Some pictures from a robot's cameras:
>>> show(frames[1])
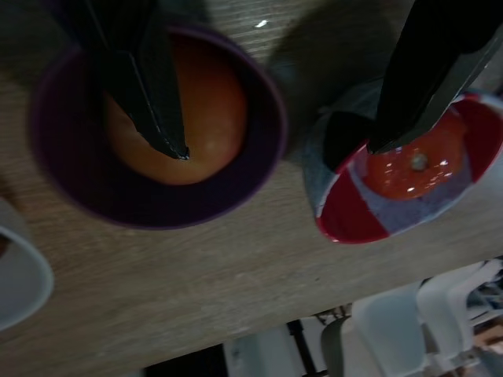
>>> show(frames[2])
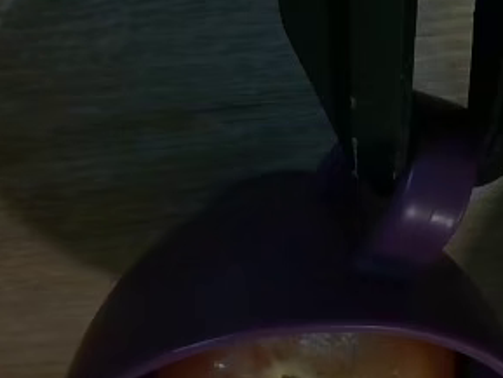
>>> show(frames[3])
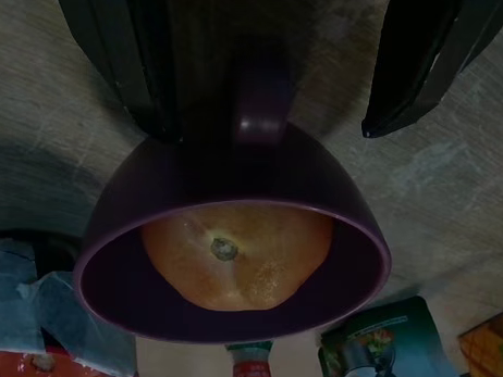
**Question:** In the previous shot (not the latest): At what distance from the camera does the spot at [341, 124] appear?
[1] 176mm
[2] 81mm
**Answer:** 2

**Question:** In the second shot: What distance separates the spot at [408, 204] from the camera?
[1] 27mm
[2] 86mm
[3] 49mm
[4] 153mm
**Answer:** 2

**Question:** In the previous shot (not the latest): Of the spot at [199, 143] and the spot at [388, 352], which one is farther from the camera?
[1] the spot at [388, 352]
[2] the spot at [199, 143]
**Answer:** 2

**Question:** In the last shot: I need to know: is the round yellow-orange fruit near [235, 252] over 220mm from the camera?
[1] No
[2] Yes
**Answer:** 1

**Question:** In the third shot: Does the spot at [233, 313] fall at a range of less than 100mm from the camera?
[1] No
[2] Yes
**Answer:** 1

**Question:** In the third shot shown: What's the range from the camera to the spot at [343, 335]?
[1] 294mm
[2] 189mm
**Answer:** 1

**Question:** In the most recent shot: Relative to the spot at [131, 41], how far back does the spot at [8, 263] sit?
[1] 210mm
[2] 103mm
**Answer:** 2

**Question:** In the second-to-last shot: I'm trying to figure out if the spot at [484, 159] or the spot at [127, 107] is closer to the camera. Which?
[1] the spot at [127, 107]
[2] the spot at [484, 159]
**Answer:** 2

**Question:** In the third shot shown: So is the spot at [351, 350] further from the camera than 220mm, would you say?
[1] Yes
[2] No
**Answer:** 1

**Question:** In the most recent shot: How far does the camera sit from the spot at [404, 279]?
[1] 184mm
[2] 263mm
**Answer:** 2

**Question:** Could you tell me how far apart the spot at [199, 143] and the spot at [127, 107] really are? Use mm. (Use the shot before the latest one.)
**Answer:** 19mm

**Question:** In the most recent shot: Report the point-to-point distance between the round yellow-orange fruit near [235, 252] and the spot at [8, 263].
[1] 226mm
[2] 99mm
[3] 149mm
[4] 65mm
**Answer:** 2

